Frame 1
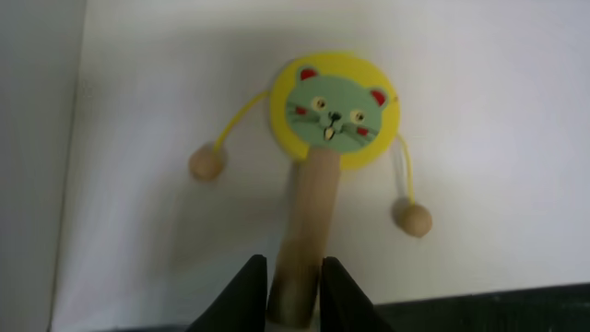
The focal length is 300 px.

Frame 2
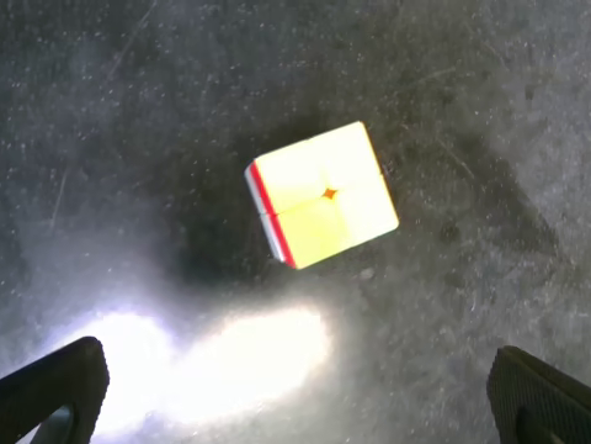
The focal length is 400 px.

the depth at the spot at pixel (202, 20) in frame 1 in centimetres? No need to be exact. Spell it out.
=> Thirteen centimetres.
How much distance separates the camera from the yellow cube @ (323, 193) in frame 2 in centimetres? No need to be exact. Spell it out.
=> Seventeen centimetres.
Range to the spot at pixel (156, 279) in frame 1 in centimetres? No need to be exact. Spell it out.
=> Ten centimetres.
